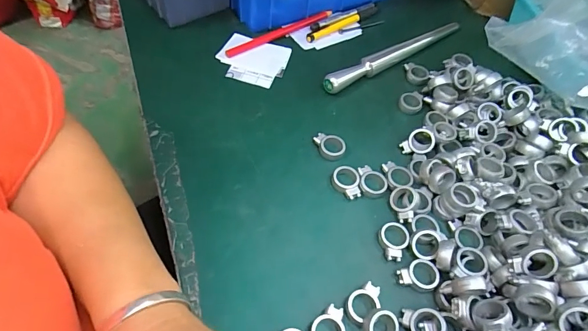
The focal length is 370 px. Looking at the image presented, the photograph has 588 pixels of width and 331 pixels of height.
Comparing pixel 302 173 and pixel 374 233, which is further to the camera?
pixel 302 173

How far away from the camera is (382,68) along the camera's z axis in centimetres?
45.4

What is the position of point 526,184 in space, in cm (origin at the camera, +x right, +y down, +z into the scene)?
(22.0, 1.8, 35.4)

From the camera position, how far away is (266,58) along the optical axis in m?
0.452

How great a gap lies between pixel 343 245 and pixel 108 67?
4.928ft

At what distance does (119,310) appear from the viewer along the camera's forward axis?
0.211 m

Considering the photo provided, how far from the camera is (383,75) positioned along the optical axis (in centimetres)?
45.7

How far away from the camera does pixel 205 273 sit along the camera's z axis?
300mm

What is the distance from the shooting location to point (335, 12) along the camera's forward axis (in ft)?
1.671

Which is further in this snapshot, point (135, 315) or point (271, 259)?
point (271, 259)

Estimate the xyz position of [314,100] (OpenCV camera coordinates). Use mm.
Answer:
(23, -73, 422)

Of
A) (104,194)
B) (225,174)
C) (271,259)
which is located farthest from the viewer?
(225,174)

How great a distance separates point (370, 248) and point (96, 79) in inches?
58.69

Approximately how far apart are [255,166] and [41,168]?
175 mm

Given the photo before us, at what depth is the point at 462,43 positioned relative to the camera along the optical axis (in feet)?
1.721

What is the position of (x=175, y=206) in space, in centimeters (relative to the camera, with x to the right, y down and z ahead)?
(-10.5, 3.6, 33.2)

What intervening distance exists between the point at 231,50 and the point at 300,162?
0.563 feet

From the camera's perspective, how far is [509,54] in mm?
403

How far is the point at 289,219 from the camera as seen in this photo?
0.341m

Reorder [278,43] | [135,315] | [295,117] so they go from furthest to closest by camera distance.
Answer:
[278,43], [295,117], [135,315]

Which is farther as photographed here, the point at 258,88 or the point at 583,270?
the point at 258,88

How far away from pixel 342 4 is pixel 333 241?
349 mm
